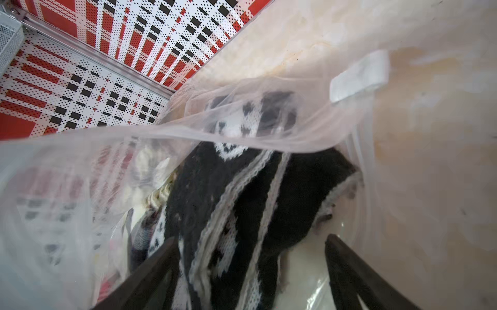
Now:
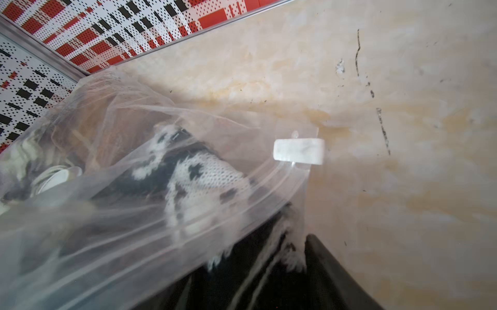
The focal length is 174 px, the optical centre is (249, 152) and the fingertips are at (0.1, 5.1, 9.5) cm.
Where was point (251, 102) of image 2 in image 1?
[310, 66]
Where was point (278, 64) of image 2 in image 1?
[338, 14]
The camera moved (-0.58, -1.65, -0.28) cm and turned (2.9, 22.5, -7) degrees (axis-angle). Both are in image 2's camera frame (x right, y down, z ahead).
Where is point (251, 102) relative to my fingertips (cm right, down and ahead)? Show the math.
Match in image 1: (310, 66)
Lens distortion: small, but non-square pixels can throw off triangulation
Estimated depth: about 22.3 cm
Right of the camera: about 0.3 cm
Down from the camera: about -6.1 cm
From the fingertips = (right, down, depth) - fingertips = (0.3, -6.1, 22.3) - (0.1, 5.1, 9.5) = (0.2, -11.2, 12.8) cm
Would closing now pinch that exact spot? no
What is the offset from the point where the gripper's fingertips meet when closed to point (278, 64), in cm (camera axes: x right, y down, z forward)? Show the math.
Match in image 1: (338, 14)
Lens distortion: small, but non-square pixels can throw off triangulation
Estimated depth: about 23.4 cm
Right of the camera: about 3.9 cm
Down from the camera: about -11.1 cm
From the fingertips = (right, down, depth) - fingertips = (3.9, -11.1, 23.4) - (0.1, 5.1, 9.5) = (3.8, -16.2, 13.9) cm
Would closing now pinch that exact spot? no
